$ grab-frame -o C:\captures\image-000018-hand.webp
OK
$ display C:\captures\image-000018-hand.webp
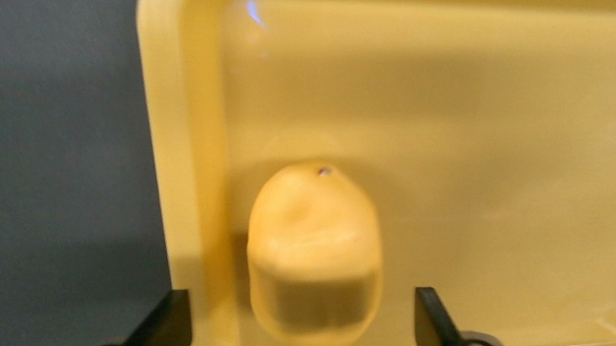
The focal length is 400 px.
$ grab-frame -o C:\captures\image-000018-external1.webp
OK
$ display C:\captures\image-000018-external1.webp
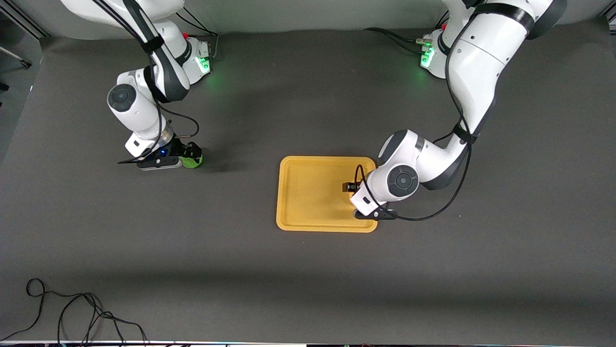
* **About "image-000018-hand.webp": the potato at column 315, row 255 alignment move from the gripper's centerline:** right by 0.005 m / up by 0.025 m
